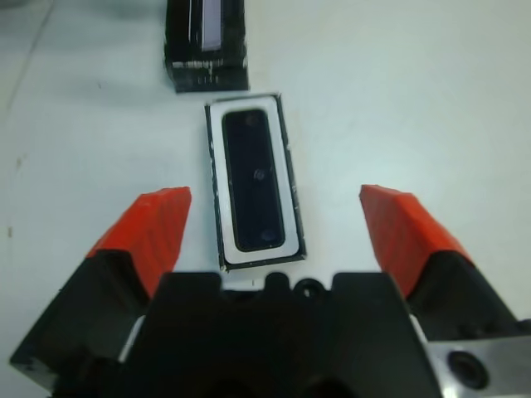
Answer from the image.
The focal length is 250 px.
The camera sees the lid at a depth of 15.6 cm.
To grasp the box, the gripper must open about 4.7 cm.
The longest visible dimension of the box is 10.3 cm.
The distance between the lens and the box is 14.4 cm.
